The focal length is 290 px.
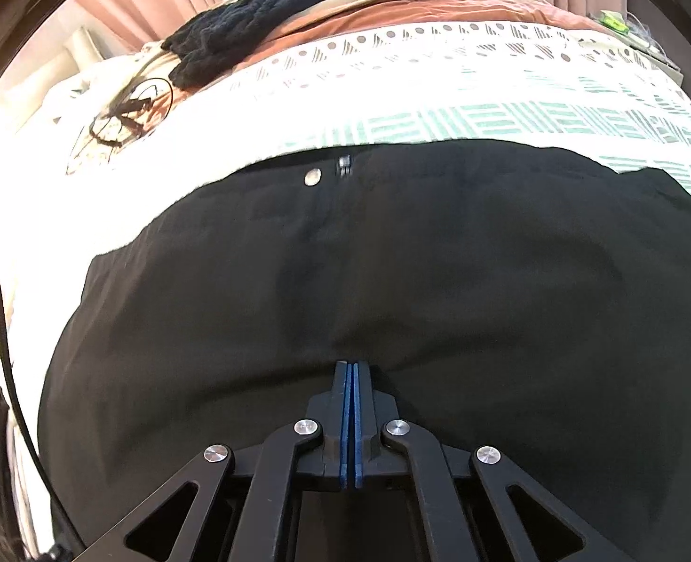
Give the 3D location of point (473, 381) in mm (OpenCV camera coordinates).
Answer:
(46, 35, 92)

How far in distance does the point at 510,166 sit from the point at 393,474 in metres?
0.148

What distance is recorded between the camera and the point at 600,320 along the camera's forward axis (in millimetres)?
83

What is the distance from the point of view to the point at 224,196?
0.557 ft

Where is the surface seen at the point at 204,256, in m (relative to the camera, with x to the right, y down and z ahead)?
(-0.078, -0.014, 0.148)

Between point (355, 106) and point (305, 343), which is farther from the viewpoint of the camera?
point (355, 106)

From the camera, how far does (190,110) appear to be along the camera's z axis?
367 mm

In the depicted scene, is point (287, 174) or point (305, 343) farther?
point (287, 174)

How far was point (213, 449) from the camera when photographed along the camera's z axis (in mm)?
62

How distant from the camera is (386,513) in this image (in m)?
0.077

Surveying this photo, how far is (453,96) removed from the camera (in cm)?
21.6

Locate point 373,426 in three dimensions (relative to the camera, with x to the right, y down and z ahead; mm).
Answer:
(8, 41, 75)

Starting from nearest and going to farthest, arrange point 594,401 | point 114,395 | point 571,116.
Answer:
point 594,401 < point 114,395 < point 571,116

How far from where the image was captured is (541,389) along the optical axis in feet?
0.269

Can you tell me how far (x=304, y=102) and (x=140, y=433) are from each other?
0.320 metres

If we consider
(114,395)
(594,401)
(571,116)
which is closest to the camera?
(594,401)

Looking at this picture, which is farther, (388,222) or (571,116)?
(571,116)

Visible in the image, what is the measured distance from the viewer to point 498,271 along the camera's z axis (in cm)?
10.4

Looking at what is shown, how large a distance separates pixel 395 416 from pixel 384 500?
0.034 metres

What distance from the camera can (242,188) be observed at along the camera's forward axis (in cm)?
17.0

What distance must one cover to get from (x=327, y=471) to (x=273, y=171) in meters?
0.169

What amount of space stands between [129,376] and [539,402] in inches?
7.57

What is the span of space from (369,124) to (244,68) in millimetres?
367
